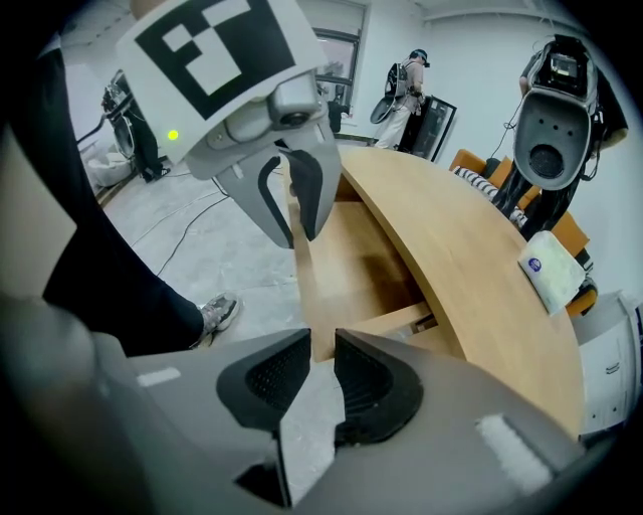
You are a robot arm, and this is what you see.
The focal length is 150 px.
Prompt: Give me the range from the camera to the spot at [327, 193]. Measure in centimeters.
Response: 13.4 cm

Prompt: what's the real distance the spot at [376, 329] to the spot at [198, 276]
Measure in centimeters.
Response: 77.4 cm

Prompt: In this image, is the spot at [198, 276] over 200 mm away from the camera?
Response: yes

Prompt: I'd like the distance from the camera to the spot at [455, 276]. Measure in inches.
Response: 5.3 in

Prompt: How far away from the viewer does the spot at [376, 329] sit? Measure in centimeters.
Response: 13.0 cm

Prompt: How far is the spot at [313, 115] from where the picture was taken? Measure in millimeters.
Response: 81 mm

